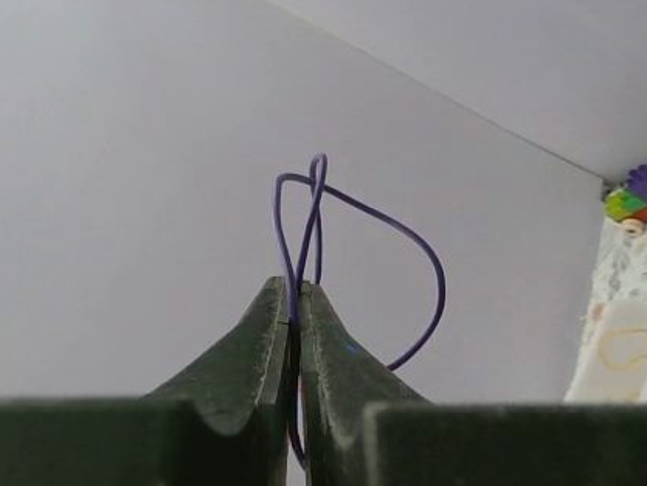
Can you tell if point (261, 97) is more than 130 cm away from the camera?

no

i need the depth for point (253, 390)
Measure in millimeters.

81 mm

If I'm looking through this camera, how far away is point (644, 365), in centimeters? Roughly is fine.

71 cm

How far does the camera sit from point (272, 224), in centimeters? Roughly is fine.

81 cm

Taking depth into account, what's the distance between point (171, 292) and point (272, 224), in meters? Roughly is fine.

0.16 m

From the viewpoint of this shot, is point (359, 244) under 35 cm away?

no

